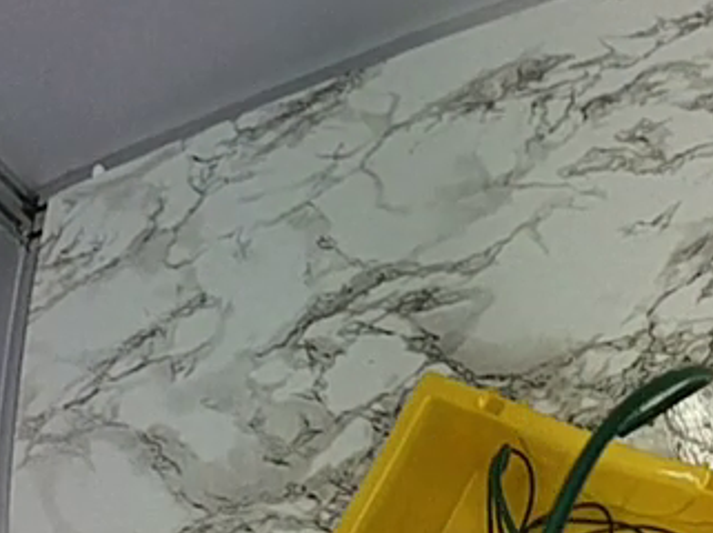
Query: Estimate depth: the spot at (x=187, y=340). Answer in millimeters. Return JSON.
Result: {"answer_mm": 464}
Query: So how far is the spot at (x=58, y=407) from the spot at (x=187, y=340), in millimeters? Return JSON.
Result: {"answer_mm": 109}
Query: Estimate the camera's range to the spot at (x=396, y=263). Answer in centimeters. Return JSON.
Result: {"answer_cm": 43}
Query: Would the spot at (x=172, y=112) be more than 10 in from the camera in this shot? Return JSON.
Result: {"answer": true}
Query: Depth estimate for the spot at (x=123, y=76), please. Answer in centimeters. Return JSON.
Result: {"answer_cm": 56}
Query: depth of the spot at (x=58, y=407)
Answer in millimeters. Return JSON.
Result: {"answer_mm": 478}
